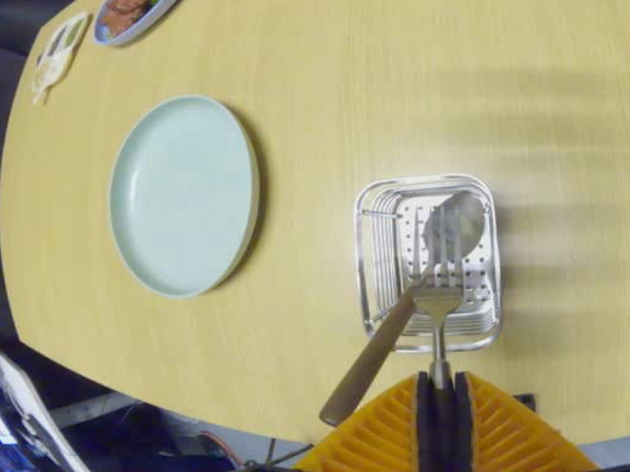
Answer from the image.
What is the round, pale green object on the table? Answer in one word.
Plate
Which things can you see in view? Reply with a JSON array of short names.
["table", "light green plate", "metal wire basket", "fork", "spoon", "orange and black gripper", "dish with reddish-brown food", "small white tray with compartments"]
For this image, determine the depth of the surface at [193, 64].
Around 396 mm.
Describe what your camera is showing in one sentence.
My orange and black gripper is at a fork over a metal wire basket that holds a spoon, on a light wooden table with a pale green plate and, near the edge, a dish of food and a small white tray.
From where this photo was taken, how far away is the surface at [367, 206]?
About 316 mm.
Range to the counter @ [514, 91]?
That's 266 mm.
